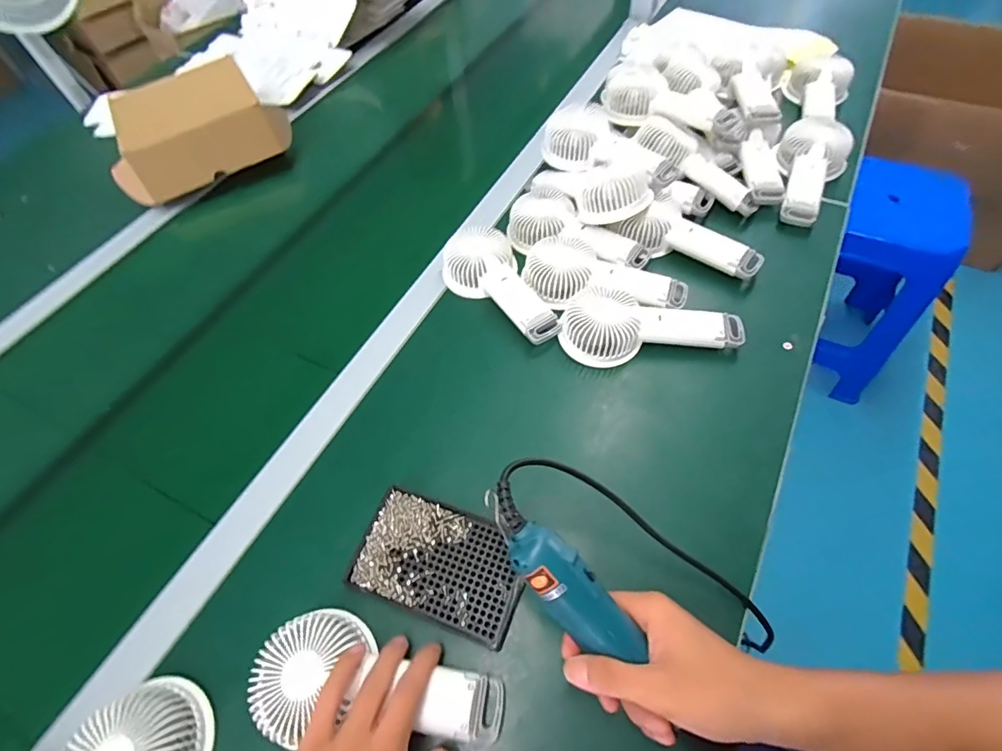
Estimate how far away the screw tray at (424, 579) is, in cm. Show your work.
Opposite edges: (367, 529), (519, 599)
Actual size ≈ 14.1 cm
Size in pixels = √((519 - 367)² + (599 - 529)²) = 167 px
Focal length ≈ 480 px
Distance = focal length · actual size / size in pixels = 480 · 14.1 / 167 = 40.5 cm
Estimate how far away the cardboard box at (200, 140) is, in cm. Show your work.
Opposite edges: (111, 171), (287, 112)
Actual size ≈ 28.8 cm
Size in pixels = √((287 - 111)² + (171 - 112)²) = 186 px
Distance = focal length · actual size / size in pixels = 480 · 28.8 / 186 = 74.3 cm
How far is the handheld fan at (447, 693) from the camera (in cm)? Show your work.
Opposite edges: (247, 686), (504, 686)
Actual size ≈ 18.6 cm
Size in pixels = 504 - 247 = 257 px
Distance = focal length · actual size / size in pixels = 480 · 18.6 / 257 = 34.7 cm
